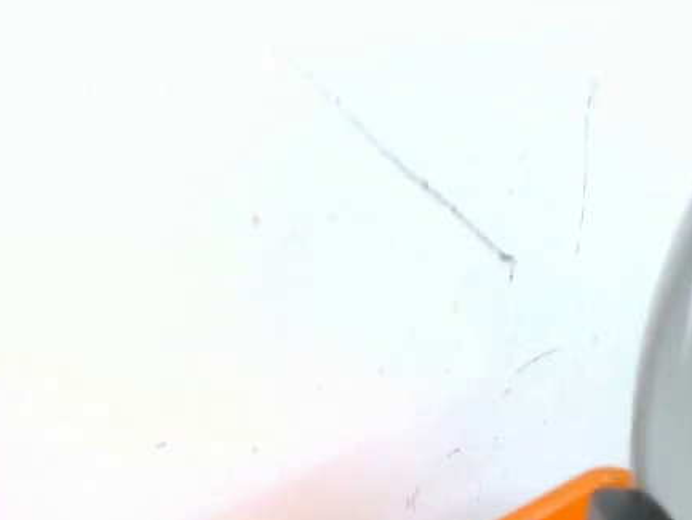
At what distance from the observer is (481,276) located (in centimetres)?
33.7

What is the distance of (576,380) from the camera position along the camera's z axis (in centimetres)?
38.6

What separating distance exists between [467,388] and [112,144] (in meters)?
0.165

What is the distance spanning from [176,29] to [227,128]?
0.095ft

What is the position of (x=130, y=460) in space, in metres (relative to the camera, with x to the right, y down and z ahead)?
(-0.060, 0.056, 0.267)

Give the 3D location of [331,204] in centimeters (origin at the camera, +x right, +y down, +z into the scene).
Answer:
(-0.4, -1.7, 28.7)

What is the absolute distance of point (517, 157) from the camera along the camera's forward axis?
0.332 metres

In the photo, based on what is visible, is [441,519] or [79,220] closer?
[79,220]

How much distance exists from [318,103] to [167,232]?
0.188 ft

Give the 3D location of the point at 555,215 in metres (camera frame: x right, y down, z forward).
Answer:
(0.077, -0.016, 0.353)

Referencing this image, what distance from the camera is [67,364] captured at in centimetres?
24.7

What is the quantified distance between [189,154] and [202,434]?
8.2 cm

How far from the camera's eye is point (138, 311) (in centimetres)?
25.6

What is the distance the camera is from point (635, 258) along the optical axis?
391 millimetres

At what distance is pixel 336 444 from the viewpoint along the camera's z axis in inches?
12.36

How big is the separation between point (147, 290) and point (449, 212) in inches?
4.33

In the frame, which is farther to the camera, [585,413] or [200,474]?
[585,413]

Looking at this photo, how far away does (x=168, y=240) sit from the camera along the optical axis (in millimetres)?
257

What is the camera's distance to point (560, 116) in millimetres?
340

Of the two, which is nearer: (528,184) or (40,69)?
(40,69)

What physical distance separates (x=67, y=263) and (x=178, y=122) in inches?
1.78
